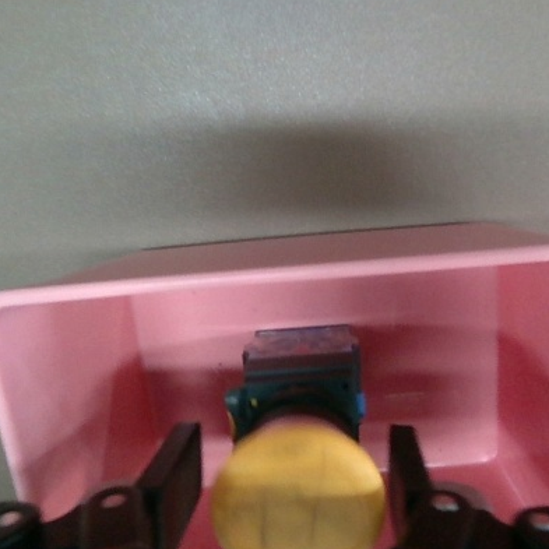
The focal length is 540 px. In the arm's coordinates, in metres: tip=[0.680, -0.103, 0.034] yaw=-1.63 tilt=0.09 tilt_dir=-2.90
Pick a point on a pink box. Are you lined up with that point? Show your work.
Pink box: pixel (492, 328)
Where the gripper would land: (297, 454)
Offset right in the picture: about 0.071 m
Offset up in the picture: about 0.025 m
Picture right, in the arm's axes = (cos(yaw), sin(yaw)) = (cos(-1.63), sin(-1.63)) = (-0.059, -0.998)
Picture up, in the arm's axes = (-sin(yaw), cos(yaw)) = (0.998, -0.059)
Move = offset right * picture right + offset up * picture up = 0.071 * (-0.059, -0.998) + 0.025 * (0.998, -0.059) = (0.021, -0.072) m
New position = tip + move = (0.680, -0.103) + (0.021, -0.072) = (0.701, -0.175) m
Distance to move = sqrt(0.021^2 + (-0.072)^2) = 0.075 m
Lined up (within 0.02 m)? 0.075 >= 0.02, so no
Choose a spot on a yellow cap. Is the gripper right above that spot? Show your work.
Yellow cap: pixel (299, 492)
Where the gripper would land: (297, 454)
Offset right in the picture: about 0.003 m
Offset up in the picture: about 0.017 m (measured parallel to the ground, though from here the point appears below the landing spot)
Picture right, in the arm's axes = (cos(yaw), sin(yaw)) = (cos(-1.63), sin(-1.63)) = (-0.059, -0.998)
Picture up, in the arm's axes = (-sin(yaw), cos(yaw)) = (0.998, -0.059)
Move = offset right * picture right + offset up * picture up = 0.003 * (-0.059, -0.998) + 0.017 * (0.998, -0.059) = (0.017, -0.004) m
New position = tip + move = (0.680, -0.103) + (0.017, -0.004) = (0.697, -0.107) m
Distance to move = sqrt(0.017^2 + (-0.004)^2) = 0.017 m
Lined up (within 0.02 m)? 0.017 < 0.02, so yes
